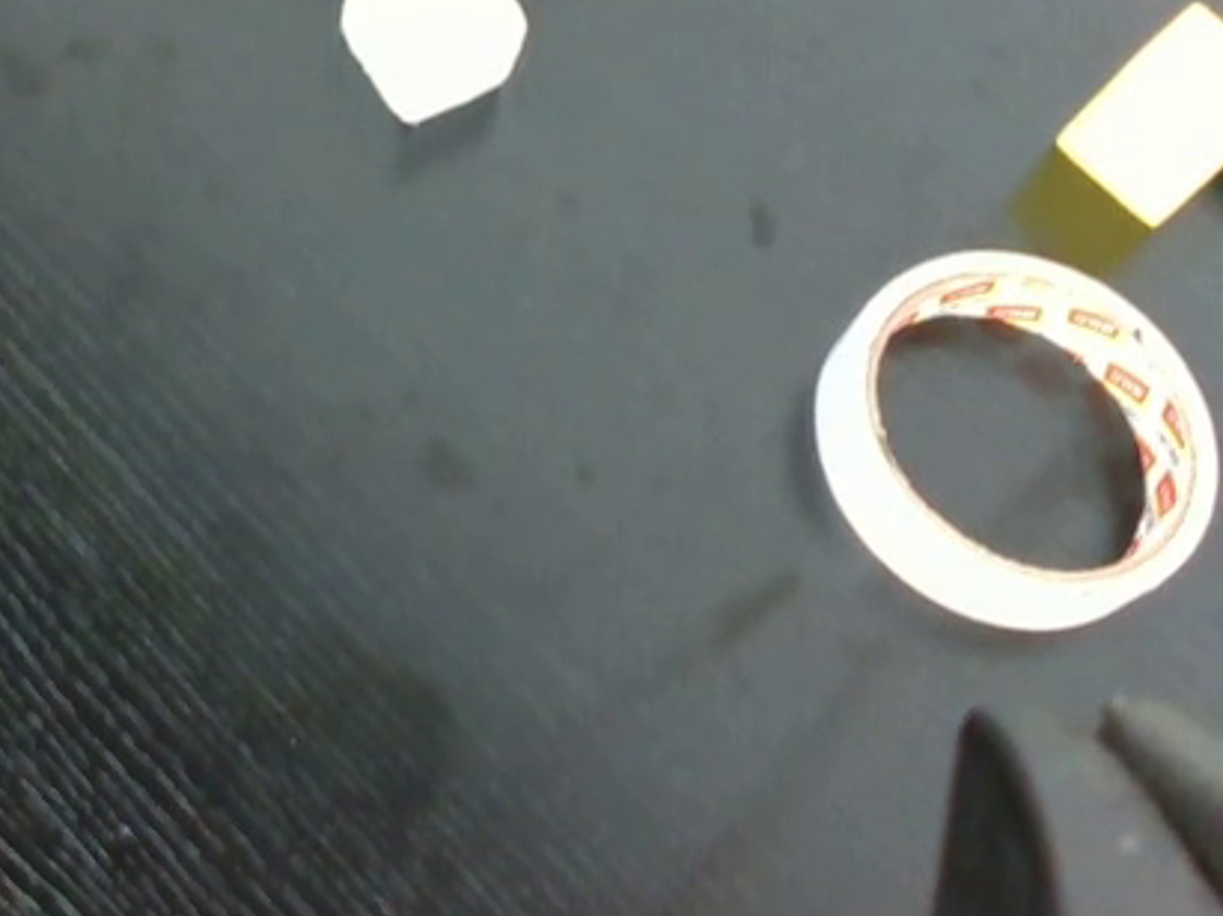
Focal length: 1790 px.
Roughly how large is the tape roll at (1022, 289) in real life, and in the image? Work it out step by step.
Actual span ≈ 9.1 cm
Edges: (872, 299), (1158, 585)
Span in the image = √((1158 − 872)² + (585 − 299)²) = 404 px
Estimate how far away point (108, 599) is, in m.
0.389
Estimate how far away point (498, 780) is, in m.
0.386
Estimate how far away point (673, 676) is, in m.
0.404
